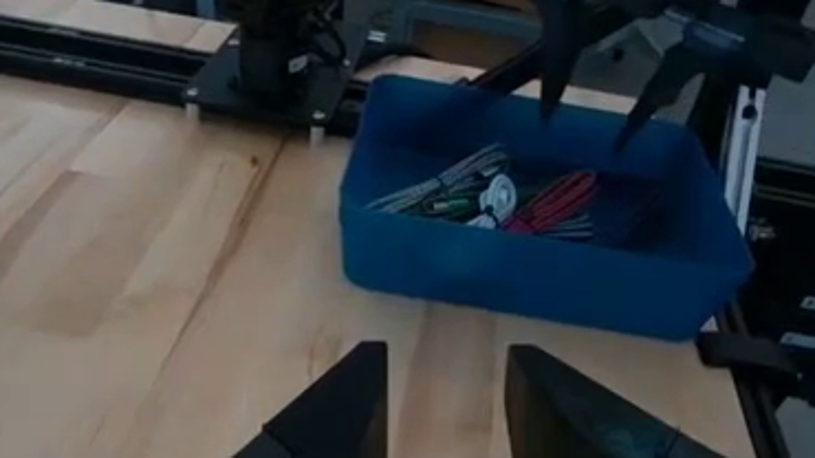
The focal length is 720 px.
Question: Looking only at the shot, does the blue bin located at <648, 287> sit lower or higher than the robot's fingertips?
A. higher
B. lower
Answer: A

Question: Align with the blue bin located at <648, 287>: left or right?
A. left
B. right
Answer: B

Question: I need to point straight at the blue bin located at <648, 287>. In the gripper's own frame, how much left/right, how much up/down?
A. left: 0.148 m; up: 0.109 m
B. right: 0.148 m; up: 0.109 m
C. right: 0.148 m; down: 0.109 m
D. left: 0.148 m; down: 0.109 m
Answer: C

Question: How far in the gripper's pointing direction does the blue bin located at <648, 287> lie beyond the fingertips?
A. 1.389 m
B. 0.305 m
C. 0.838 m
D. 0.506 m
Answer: B

